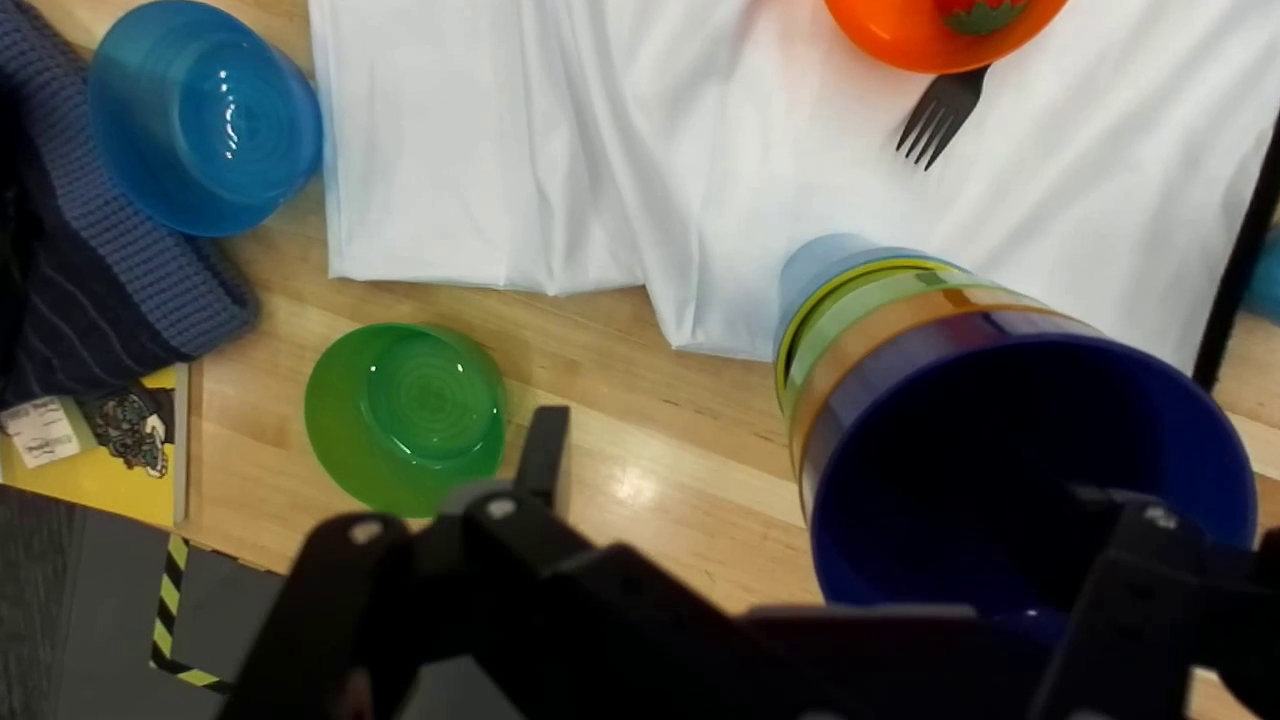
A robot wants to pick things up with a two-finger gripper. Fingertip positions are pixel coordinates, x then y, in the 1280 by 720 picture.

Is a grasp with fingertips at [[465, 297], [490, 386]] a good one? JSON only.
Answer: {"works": false, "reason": "slips"}

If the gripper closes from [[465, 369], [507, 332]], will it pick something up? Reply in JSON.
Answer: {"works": true}

